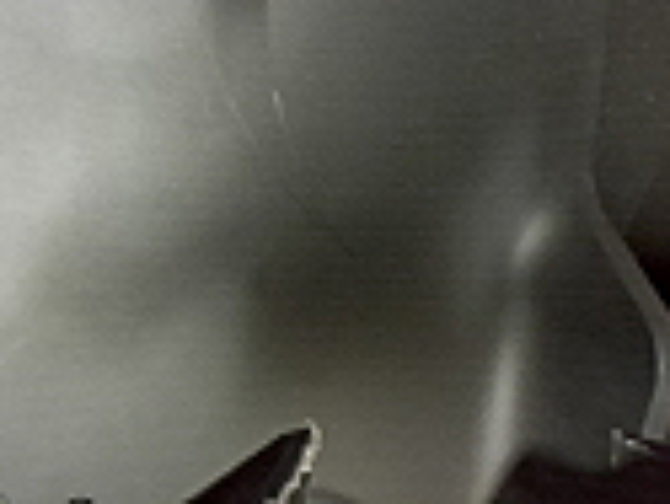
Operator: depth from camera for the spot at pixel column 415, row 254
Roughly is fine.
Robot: Maybe 162mm.
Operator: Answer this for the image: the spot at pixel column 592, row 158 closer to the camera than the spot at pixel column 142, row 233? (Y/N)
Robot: N.
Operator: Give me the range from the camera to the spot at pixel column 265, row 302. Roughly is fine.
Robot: That's 153mm.
